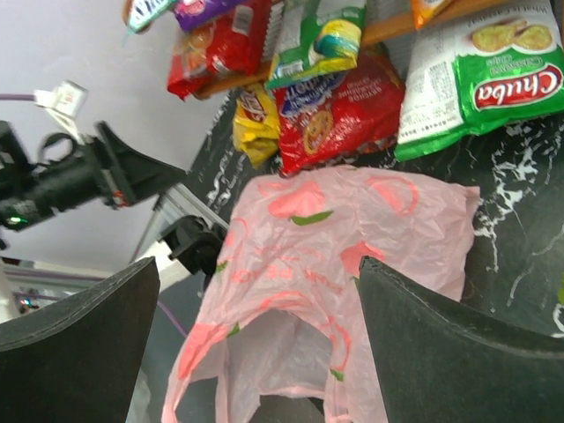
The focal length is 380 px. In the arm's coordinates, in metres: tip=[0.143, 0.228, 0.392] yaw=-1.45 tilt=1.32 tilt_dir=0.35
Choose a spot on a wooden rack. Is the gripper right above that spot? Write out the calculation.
Wooden rack: pixel (397, 25)
Going straight down, the gripper lands at: (486, 323)
Error right in the picture ≈ 0.006 m, after correcting for the viewing angle (in raw pixels, the point is left of the landing spot)
Error up in the picture ≈ 0.298 m
Picture right, in the arm's axes = (cos(yaw), sin(yaw)) = (cos(-1.45), sin(-1.45)) = (0.121, -0.993)
Picture up, in the arm's axes = (-sin(yaw), cos(yaw)) = (0.993, 0.121)
Move = error right × picture right + error up × picture up = 0.006 × (0.121, -0.993) + 0.298 × (0.993, 0.121) = (0.297, 0.030) m
Goal = tip + move = (0.143, 0.228) + (0.297, 0.030) = (0.440, 0.258) m
Distance to move = √(0.297² + 0.030²) = 0.299 m
Lined up (within 0.02 m)? 0.299 ≥ 0.02, so no
